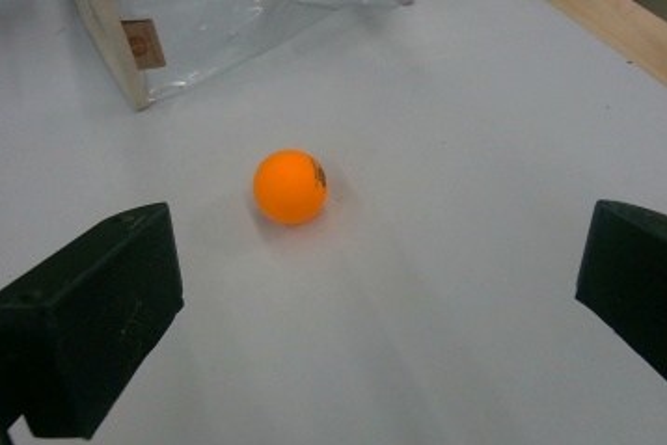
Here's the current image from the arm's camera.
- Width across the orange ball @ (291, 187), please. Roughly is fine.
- 0.04 m, roughly.
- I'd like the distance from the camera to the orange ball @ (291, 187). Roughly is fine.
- It's roughly 0.21 m from the lens.
